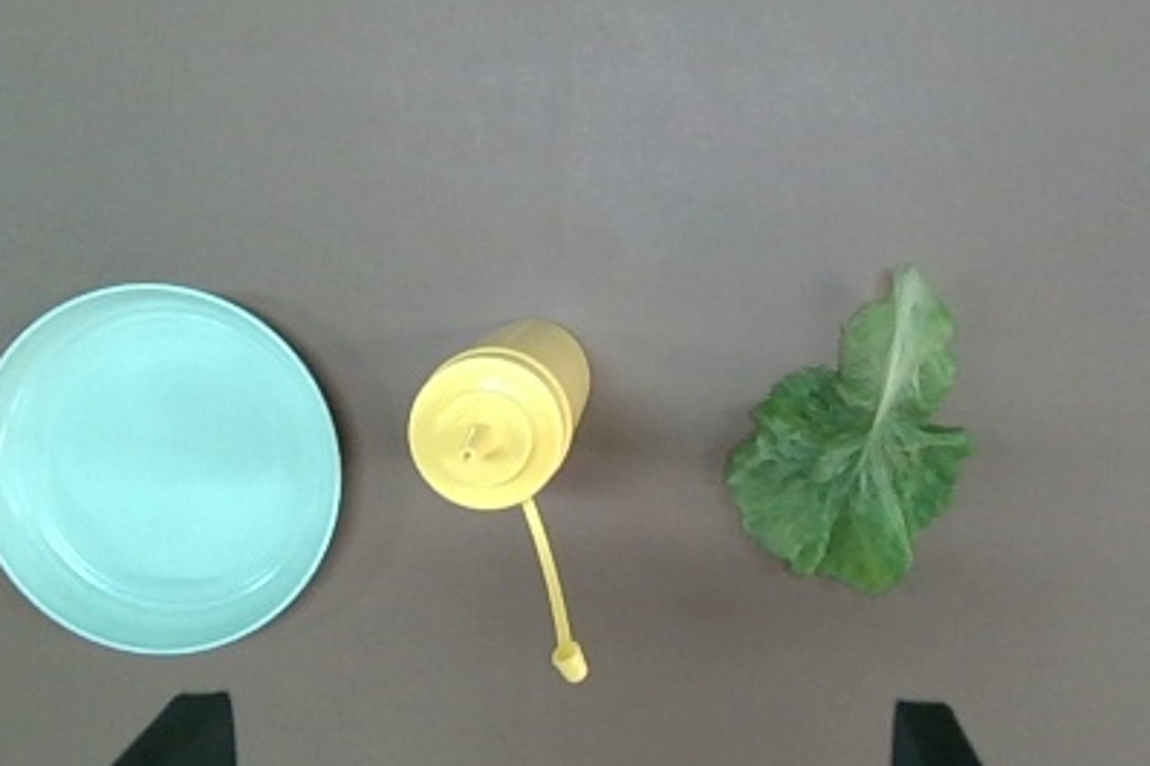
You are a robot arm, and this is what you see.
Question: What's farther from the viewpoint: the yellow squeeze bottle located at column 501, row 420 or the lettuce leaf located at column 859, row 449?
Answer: the lettuce leaf

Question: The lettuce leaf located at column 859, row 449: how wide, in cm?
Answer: 14.0 centimeters

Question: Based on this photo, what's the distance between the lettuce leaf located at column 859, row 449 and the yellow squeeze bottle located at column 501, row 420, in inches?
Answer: 8.9 inches

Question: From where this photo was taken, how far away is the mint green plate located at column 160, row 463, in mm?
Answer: 602 millimeters

